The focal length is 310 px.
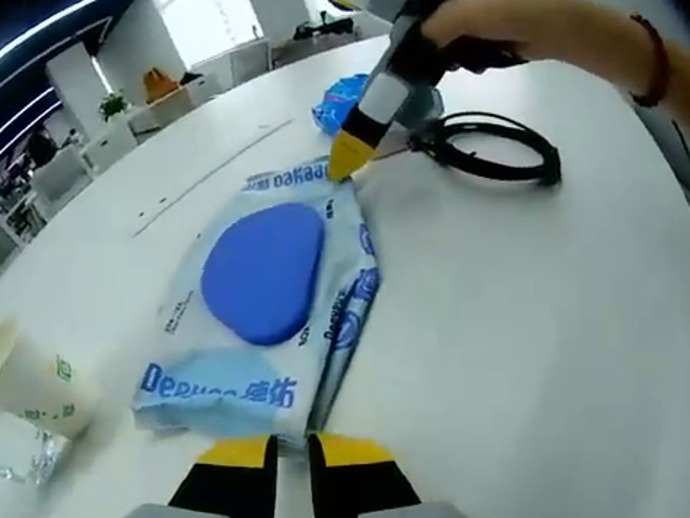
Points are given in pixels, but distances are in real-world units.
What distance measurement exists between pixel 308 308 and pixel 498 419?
0.12 m

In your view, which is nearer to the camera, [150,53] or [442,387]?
[442,387]

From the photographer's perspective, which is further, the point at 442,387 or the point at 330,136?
the point at 330,136

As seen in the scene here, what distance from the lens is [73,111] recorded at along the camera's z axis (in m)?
2.99

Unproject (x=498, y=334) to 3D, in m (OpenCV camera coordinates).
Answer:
(0.082, 0.037, 0.146)

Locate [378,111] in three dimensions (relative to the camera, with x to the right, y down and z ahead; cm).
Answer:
(2.4, -9.3, 18.0)

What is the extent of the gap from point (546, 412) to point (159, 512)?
0.509 feet

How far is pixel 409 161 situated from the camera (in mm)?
281

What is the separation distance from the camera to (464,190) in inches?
9.28

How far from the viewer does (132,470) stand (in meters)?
0.12

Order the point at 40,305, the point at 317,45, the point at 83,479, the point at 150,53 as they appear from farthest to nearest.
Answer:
the point at 150,53
the point at 317,45
the point at 40,305
the point at 83,479

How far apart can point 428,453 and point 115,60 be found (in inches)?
228.23

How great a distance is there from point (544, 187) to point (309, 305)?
0.724 feet

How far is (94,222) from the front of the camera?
0.40 m

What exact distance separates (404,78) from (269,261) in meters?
0.14

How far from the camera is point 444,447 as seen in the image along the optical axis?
113 mm

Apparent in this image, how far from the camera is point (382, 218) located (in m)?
0.23

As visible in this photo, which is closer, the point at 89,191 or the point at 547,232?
the point at 547,232

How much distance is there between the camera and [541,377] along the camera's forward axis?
0.12 metres

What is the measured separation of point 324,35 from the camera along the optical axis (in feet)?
6.13

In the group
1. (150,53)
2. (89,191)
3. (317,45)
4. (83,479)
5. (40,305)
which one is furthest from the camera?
(150,53)

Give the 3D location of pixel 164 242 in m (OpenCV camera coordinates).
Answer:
(-0.182, -0.020, 0.276)

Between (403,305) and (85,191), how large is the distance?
2.884ft
